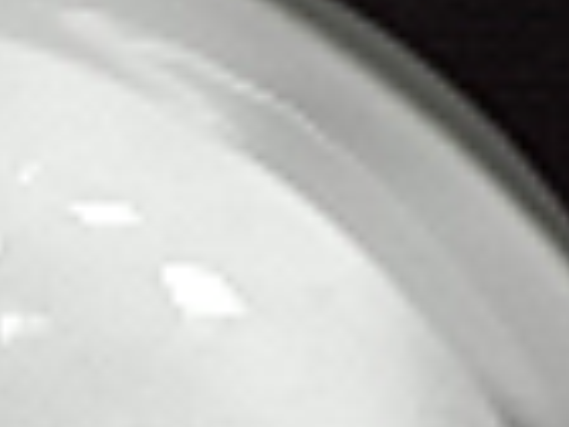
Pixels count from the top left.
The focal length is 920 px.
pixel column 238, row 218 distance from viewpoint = 6.9 in
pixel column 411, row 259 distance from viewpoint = 5.2 in
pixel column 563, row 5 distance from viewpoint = 16.1 in
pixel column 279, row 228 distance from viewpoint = 6.9 in
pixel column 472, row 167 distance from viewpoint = 5.0 in
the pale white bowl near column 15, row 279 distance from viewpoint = 7.4 in
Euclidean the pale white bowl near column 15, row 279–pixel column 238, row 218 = 1.8 in
